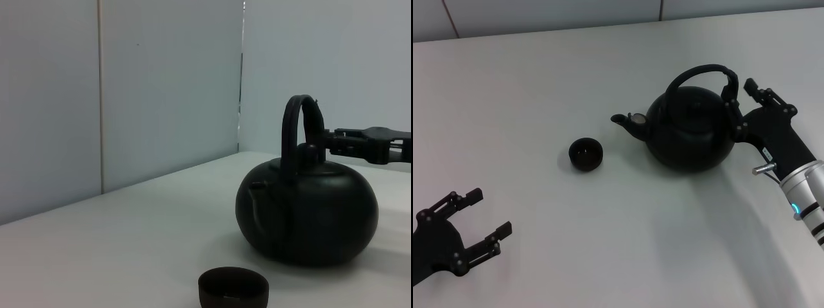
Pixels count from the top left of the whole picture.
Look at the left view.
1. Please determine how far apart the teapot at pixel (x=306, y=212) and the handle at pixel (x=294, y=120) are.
8.3 cm.
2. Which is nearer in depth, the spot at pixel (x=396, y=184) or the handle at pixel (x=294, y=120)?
The handle at pixel (x=294, y=120).
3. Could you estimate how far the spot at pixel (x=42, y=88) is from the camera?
54.7 cm.
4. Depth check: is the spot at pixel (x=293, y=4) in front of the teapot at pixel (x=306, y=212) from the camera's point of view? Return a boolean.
False
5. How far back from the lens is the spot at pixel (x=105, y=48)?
62.3 cm.
